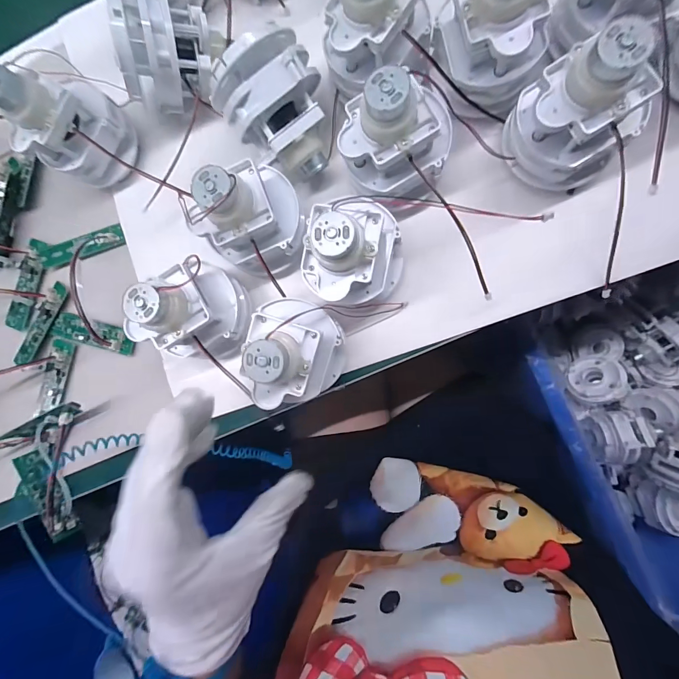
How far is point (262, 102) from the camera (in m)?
0.206
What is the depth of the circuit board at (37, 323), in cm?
30.5
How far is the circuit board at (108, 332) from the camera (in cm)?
29.8
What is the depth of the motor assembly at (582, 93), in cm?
20.2
